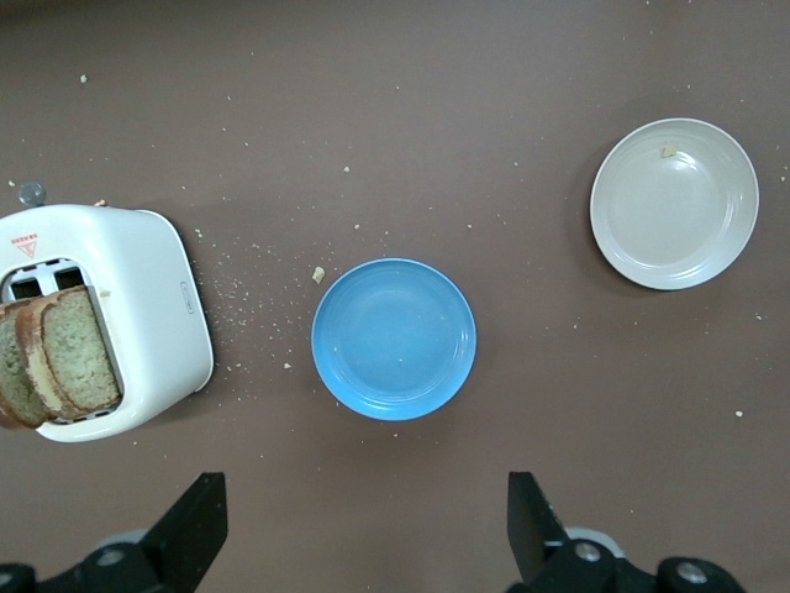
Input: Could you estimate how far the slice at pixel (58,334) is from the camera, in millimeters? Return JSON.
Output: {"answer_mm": 394}
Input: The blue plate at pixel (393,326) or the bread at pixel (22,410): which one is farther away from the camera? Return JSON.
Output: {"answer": "blue plate"}
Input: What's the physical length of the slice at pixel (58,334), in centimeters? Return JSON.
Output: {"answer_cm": 10.3}
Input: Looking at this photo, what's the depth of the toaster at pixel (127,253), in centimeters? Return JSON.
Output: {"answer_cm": 45.6}
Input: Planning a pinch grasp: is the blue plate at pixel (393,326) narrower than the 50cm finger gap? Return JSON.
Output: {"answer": true}
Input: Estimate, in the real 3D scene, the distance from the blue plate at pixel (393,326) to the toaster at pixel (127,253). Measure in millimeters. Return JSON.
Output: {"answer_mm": 296}
